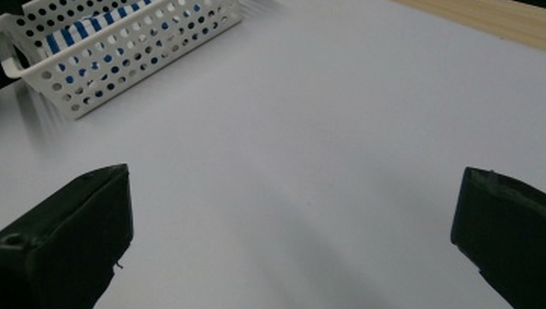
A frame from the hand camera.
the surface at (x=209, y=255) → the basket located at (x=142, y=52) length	24 cm.
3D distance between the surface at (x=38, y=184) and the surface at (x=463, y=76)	39 cm.
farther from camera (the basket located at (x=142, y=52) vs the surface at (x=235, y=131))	The basket located at (x=142, y=52).
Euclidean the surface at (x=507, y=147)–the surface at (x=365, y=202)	10 cm.
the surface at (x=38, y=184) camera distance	30 cm.
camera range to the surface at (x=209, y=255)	23 cm.
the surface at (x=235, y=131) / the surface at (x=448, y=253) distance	19 cm.
